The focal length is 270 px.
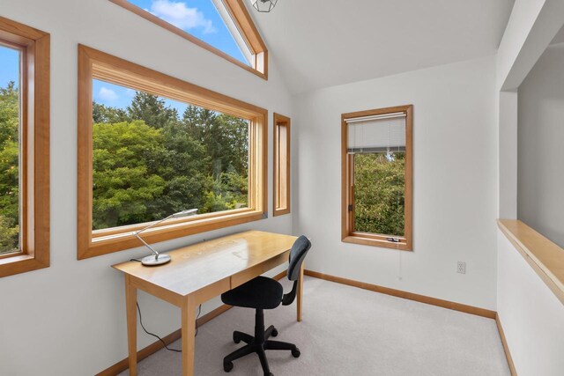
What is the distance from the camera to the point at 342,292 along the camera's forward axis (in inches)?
120

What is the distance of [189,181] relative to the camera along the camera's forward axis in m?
2.50

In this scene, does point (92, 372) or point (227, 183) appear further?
point (227, 183)

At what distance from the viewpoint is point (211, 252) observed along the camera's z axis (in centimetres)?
212

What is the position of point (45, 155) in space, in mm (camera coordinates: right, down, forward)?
(-1276, -176, 1467)

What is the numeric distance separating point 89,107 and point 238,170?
1.59m

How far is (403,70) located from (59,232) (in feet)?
10.6

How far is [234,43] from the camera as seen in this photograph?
291 cm

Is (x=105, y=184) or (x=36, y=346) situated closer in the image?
(x=36, y=346)

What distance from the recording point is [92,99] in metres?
1.80

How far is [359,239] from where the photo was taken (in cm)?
320

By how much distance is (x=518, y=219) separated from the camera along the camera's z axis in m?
2.50

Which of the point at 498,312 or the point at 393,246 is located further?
the point at 393,246

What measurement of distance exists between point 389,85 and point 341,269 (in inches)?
86.3

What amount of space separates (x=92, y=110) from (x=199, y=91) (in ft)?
2.70

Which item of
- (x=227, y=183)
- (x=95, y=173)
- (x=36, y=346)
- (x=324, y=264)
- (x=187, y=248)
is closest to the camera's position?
(x=36, y=346)

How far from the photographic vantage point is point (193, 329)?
1438 millimetres

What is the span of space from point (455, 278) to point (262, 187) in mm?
2182

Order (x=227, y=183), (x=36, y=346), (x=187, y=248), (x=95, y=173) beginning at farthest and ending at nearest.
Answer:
1. (x=227, y=183)
2. (x=187, y=248)
3. (x=95, y=173)
4. (x=36, y=346)

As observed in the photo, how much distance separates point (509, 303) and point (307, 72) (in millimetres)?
2903

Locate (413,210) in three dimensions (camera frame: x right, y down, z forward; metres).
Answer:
(1.39, 0.23, 2.88)

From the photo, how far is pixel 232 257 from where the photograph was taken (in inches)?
78.9

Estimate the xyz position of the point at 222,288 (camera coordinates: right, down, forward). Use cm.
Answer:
(-36, 60, 163)
